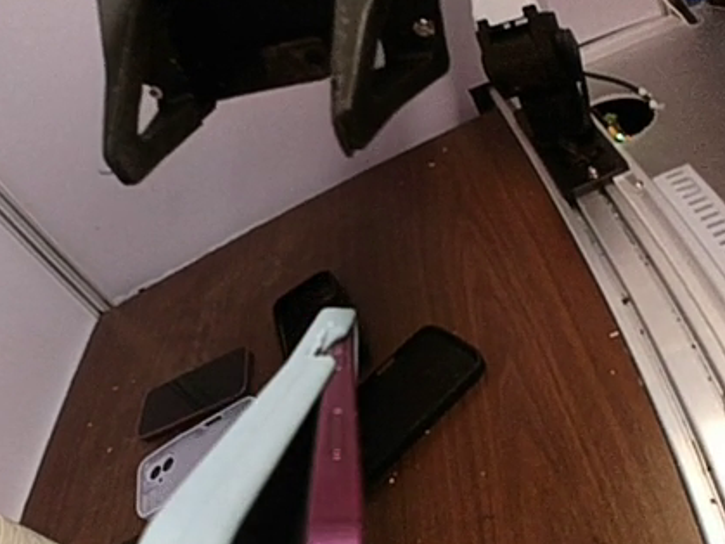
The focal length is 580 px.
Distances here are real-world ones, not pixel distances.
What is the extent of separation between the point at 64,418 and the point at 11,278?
10.07 inches

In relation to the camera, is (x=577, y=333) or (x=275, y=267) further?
(x=275, y=267)

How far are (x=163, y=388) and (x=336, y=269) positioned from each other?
23.7cm

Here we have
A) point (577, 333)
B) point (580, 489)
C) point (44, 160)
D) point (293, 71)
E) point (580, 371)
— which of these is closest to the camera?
point (293, 71)

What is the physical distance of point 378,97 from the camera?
0.522ft

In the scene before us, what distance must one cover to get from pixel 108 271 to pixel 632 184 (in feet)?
2.679

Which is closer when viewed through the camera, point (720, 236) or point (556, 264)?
point (720, 236)

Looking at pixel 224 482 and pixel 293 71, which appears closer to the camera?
pixel 224 482

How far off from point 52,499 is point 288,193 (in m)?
0.533

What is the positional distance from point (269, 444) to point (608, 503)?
0.945 ft

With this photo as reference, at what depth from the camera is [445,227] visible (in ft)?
1.913

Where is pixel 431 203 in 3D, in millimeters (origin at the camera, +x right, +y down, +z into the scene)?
(75, -75, 630)

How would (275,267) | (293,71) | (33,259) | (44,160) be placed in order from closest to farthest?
(293,71) → (275,267) → (44,160) → (33,259)

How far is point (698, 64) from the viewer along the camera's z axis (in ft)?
1.847

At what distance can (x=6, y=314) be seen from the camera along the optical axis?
2.500 ft

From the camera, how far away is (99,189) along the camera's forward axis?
839mm

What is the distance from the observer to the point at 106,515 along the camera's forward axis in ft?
1.706

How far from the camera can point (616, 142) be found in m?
0.539

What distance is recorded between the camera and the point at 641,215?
1.477 feet

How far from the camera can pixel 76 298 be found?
0.921 meters

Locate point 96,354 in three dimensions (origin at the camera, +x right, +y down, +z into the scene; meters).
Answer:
(-0.401, 0.118, 0.808)

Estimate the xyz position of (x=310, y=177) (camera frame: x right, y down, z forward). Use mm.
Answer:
(-74, -137, 838)
